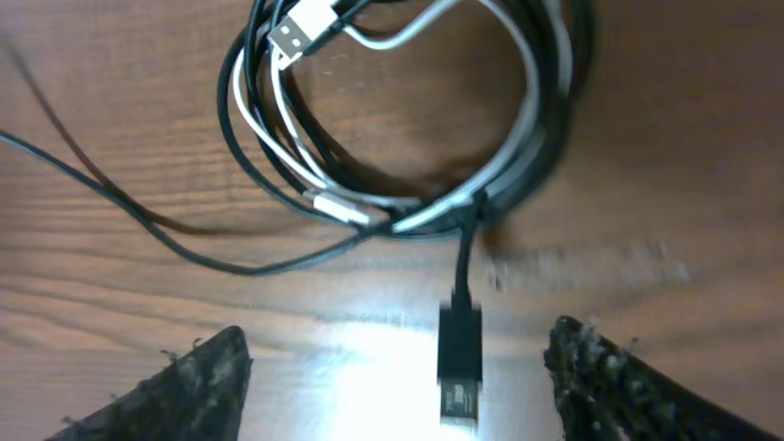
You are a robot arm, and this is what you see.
1. Give the two-axis move, ignoring depth, that centers the gripper on the plug at 469,371. (in mm)
right 27 and down 28
2. How far ahead of the fingertips, along the gripper's axis, is the plug at 469,371, in mm? Leave out the unit.
26
